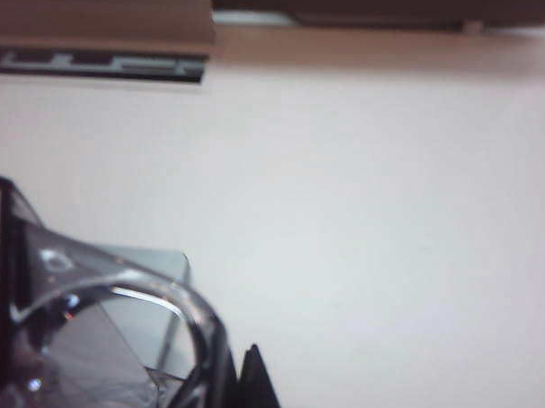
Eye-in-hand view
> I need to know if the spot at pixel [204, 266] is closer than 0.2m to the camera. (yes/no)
No.
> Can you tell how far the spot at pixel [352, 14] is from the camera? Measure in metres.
Roughly 0.500m.
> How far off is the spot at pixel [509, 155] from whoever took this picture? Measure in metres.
Roughly 0.369m.
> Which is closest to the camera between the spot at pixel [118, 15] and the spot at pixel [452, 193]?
The spot at pixel [452, 193].
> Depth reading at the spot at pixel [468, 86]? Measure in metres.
Roughly 0.440m.
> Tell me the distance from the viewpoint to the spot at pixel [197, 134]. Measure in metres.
Roughly 0.384m.
